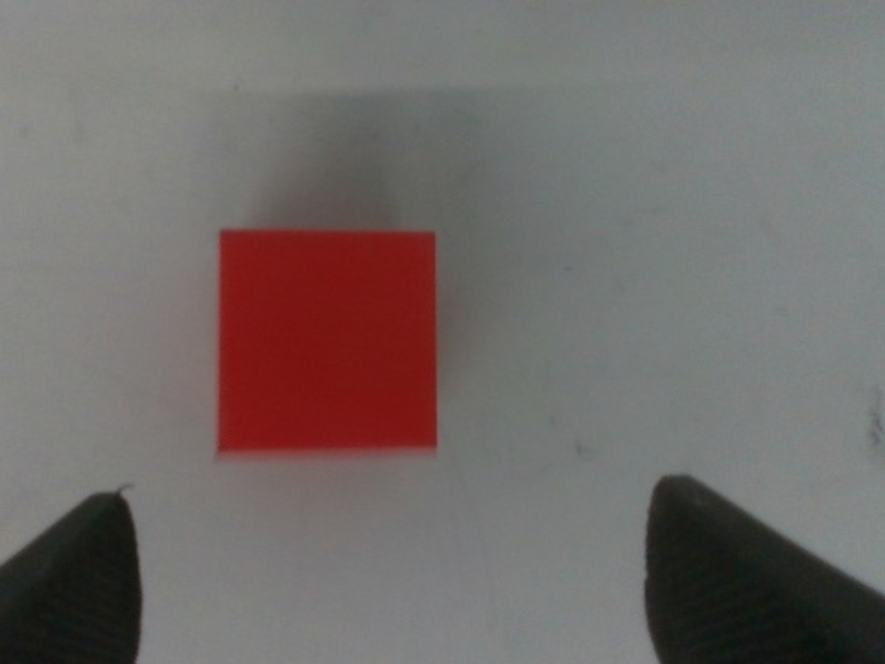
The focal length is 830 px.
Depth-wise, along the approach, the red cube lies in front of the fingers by 8 centimetres.
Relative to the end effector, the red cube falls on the left.
